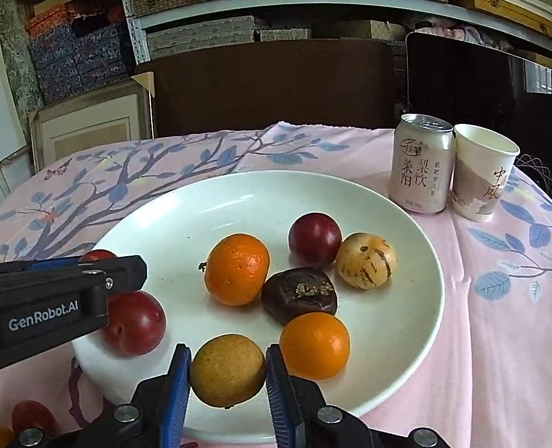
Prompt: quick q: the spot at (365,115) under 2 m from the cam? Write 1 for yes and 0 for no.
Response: 1

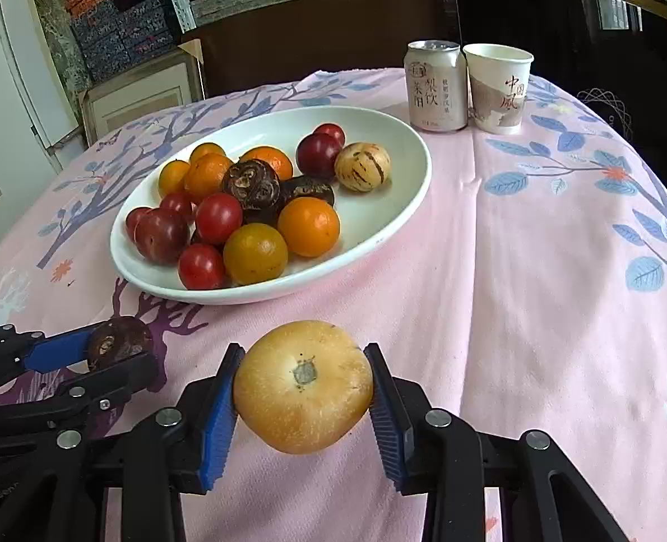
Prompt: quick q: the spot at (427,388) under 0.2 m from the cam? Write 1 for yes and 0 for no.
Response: 1

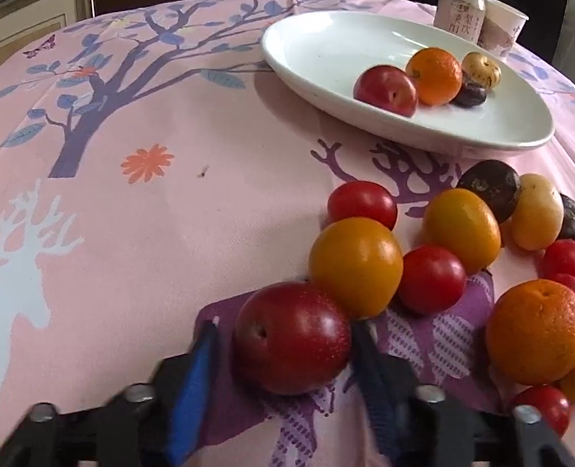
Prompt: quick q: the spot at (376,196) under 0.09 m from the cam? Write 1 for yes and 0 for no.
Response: 0

